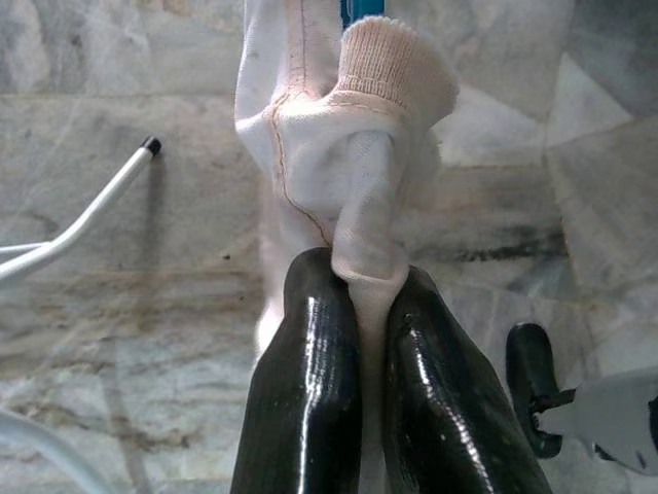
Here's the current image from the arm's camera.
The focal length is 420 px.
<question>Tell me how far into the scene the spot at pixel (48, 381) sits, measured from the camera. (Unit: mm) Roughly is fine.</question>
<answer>644</answer>
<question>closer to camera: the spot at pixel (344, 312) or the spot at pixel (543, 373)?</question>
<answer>spot at pixel (344, 312)</answer>
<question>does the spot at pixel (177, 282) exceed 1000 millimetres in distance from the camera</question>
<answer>No</answer>
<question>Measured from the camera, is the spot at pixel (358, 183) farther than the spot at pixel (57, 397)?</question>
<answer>No</answer>
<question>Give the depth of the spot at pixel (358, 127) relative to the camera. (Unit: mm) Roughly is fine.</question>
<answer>71</answer>
